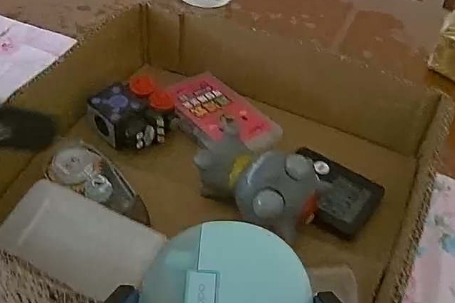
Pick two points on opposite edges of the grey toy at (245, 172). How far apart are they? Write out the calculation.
True size ≈ 7.5 cm
Edge pixels: (202, 149), (315, 209)
Size in pixels = √((315 − 202)² + (209 − 149)²) = 128 px
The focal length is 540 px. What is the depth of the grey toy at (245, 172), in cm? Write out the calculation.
Distance from the camera = focal length × true size ÷ size in pixels = 540 × 7.5 ÷ 128 = 31.6 cm
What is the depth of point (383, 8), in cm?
57.9
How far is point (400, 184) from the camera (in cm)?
36.9
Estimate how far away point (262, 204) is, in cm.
29.5
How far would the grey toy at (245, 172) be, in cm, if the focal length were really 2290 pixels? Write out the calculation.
Distance from the camera = focal length × true size ÷ size in pixels = 2290 × 7.5 ÷ 128 = 134.2 cm
